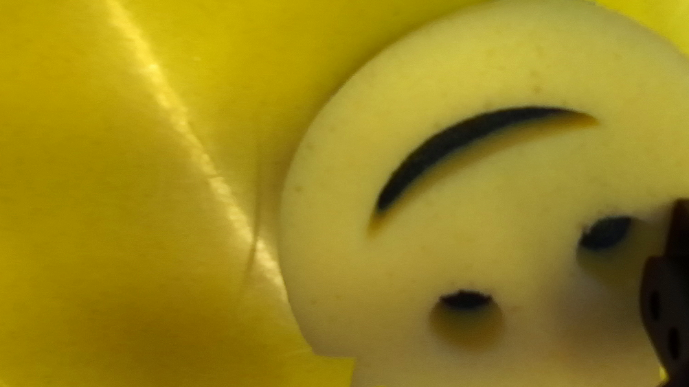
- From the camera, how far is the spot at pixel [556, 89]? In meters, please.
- about 0.138 meters
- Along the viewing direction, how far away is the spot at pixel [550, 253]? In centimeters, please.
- about 15.1 centimeters
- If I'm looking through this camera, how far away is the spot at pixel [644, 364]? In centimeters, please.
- about 15.8 centimeters
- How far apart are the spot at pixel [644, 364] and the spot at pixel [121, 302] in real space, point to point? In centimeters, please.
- about 13.7 centimeters
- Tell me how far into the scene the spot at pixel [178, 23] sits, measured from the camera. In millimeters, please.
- about 181 millimeters
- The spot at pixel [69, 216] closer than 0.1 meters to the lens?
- no
